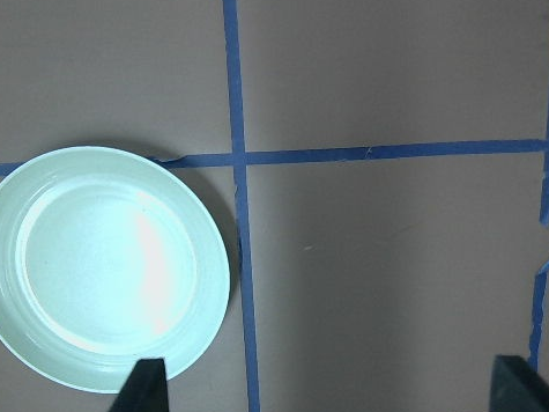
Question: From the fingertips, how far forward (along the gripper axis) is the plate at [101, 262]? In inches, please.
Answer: 10.4 in.

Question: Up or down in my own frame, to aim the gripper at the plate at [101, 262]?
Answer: Down.

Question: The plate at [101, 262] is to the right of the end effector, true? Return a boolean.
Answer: False

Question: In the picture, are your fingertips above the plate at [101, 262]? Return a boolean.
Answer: False.

